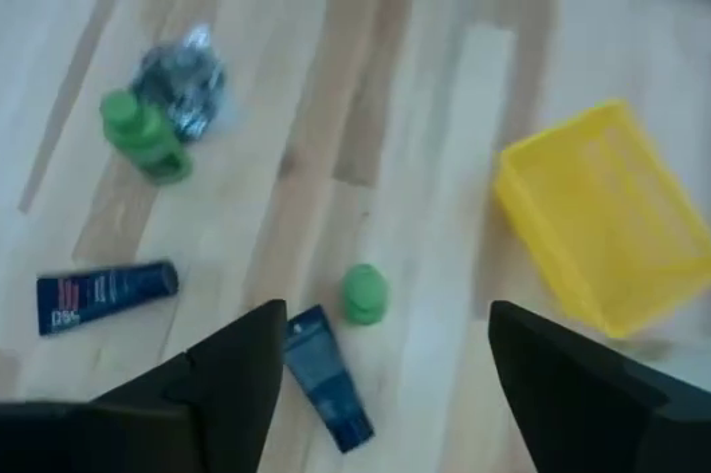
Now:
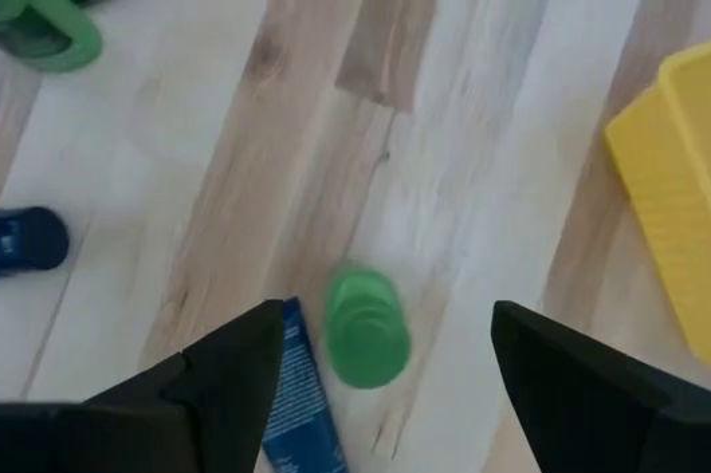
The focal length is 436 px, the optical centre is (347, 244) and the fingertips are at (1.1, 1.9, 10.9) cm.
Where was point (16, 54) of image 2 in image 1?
[155, 177]
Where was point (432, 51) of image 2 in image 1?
[387, 153]
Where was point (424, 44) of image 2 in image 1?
[380, 151]
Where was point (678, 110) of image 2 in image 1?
[513, 177]
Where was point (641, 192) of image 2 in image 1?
[521, 222]
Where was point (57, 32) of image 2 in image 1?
[175, 162]
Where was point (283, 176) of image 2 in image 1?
[305, 232]
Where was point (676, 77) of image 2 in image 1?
[514, 159]
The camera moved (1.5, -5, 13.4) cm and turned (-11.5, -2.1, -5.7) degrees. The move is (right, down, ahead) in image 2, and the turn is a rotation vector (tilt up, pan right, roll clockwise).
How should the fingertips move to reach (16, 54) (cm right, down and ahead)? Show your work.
Match in image 1: (155, 177)
Lens distortion: small
Without the rotation = (155, 177) rotated by (11.5, 2.1, 5.7) degrees = (176, 66)
Parallax in x = 176 - 16 = 160 px
Pixels from centre = 176 - 347 = -171 px
Depth = (focal length · move right - pixels from centre · move ahead) / parallax = (436 · 1.5 - (-171) · 13.4) / 160 = (654 - (-2291.4)) / 160 = 2945.4 / 160 = 18.4 cm
Right of the camera ≈ -14.1 cm
Down from the camera ≈ -8.2 cm
Offset = (right, down, depth) - fingertips = (-14.1, -8.2, 18.4) - (1.1, 1.9, 10.9) = (-15.2, -10.1, 7.5) cm
Would the fingertips close on that exact spot? no
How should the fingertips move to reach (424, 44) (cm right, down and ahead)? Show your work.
Match in image 1: (380, 151)
Lens distortion: small, but there's too little parallax to triangulate reliably
Estimated depth ≈ 22.2 cm
Right of the camera = (x - centre x) · depth / focal length = (424 - 347) · 22.2 / 436 = 3.9 cm
Down from the camera = (y - centre y) · depth / focal length = (44 - 244) · 22.2 / 436 = -10.2 cm
Offset = (right, down, depth) - fingertips = (3.9, -10.2, 22.2) - (1.1, 1.9, 10.9) = (2.8, -12.1, 11.3) cm
Would the fingertips close on that exact spot? no
